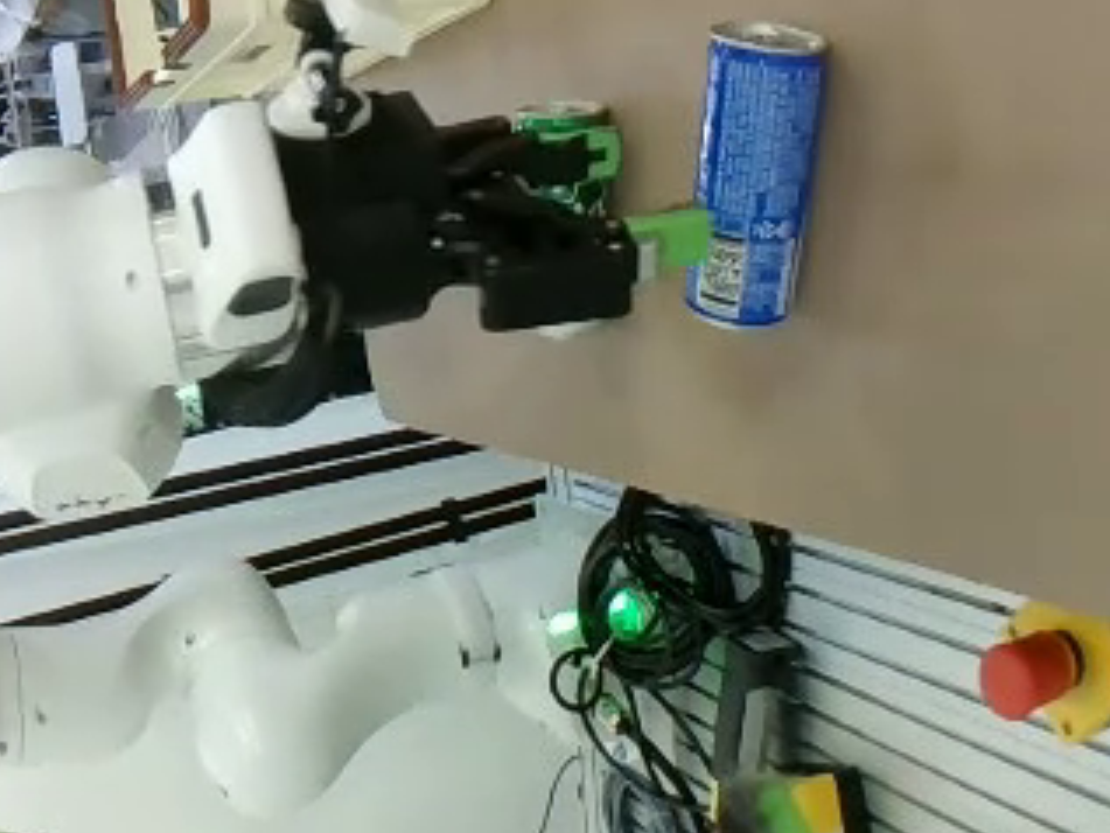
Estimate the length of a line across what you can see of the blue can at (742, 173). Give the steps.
Real span ≈ 5.0 cm
Edges: (697, 169), (809, 180)
Span in the image = √((809 − 697)² + (180 − 169)²) = 113 px
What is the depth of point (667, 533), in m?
0.974
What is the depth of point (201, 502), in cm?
169.6
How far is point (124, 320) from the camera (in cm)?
45.7
